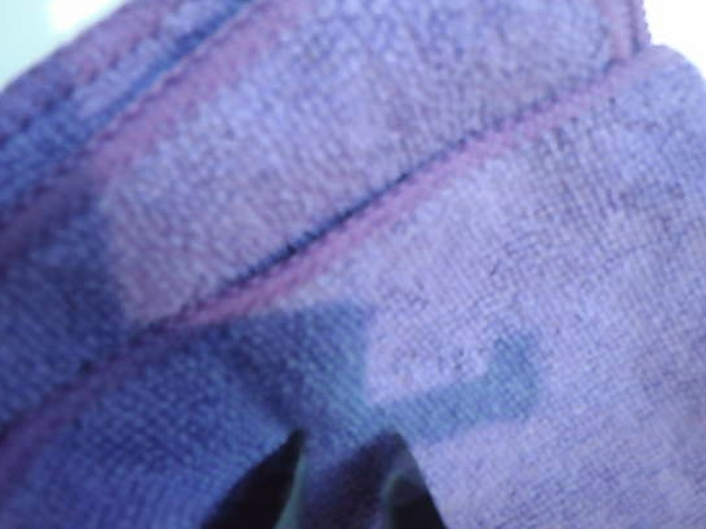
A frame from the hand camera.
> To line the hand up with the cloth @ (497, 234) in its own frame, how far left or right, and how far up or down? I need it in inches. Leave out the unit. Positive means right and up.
+1.0, +1.0
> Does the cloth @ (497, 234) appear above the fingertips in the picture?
yes
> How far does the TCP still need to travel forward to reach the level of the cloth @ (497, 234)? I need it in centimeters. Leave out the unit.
2.9
